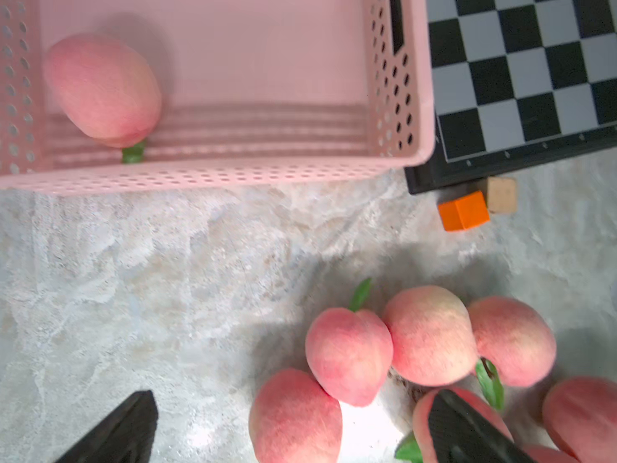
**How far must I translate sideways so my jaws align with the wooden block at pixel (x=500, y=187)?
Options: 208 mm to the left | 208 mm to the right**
208 mm to the right

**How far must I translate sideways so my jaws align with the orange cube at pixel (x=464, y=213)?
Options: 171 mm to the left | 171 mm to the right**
171 mm to the right

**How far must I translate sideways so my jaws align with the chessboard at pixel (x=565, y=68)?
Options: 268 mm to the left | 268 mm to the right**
268 mm to the right

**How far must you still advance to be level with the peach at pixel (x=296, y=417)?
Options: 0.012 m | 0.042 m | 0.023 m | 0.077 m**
0.077 m

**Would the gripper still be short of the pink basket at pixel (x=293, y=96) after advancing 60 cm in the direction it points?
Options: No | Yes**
No

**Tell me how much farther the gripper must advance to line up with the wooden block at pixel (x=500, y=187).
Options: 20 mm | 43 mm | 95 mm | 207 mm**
207 mm

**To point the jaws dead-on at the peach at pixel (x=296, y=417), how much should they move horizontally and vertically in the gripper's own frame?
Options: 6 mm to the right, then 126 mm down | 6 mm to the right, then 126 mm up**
6 mm to the right, then 126 mm down

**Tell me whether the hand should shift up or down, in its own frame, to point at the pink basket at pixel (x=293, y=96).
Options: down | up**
up

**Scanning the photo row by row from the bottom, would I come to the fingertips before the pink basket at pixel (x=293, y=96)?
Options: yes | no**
yes

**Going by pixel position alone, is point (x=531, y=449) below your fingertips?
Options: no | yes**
yes

